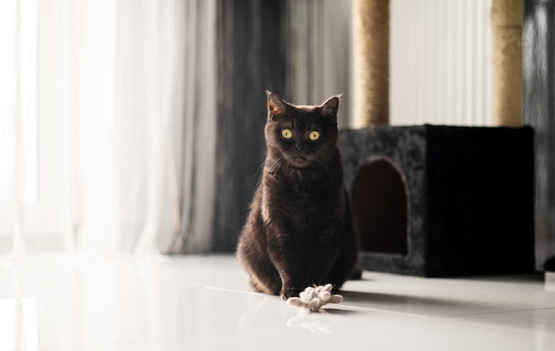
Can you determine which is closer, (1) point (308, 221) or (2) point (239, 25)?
(1) point (308, 221)

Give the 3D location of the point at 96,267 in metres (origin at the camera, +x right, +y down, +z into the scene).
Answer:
(-0.62, 0.31, 2.48)

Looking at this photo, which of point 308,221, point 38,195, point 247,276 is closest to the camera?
point 308,221

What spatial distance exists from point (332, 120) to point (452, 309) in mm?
502

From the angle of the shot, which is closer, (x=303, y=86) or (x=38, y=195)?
(x=38, y=195)

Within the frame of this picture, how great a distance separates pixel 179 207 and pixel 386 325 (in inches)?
71.1

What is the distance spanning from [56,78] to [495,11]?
163cm

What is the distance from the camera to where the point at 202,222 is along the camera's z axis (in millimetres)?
3111

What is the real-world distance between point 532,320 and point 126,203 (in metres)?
1.81

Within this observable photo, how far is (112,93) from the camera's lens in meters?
2.83

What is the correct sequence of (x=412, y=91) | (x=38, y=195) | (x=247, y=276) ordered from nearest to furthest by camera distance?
1. (x=247, y=276)
2. (x=38, y=195)
3. (x=412, y=91)

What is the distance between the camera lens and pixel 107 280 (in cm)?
211

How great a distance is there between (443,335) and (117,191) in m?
1.82

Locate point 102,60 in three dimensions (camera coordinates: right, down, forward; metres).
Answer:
(-0.68, -0.44, 2.80)

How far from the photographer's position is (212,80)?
313 centimetres

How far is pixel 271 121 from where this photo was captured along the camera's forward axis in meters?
1.68

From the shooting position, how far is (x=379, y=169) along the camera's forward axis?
8.68ft

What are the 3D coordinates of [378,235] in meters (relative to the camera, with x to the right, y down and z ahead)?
(0.37, 0.22, 2.65)

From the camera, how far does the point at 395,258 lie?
238 centimetres

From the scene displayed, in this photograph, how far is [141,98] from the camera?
9.60 ft

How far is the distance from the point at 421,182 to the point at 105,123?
126 cm

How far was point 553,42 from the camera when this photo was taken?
2.51 metres

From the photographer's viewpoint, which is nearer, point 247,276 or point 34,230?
point 247,276
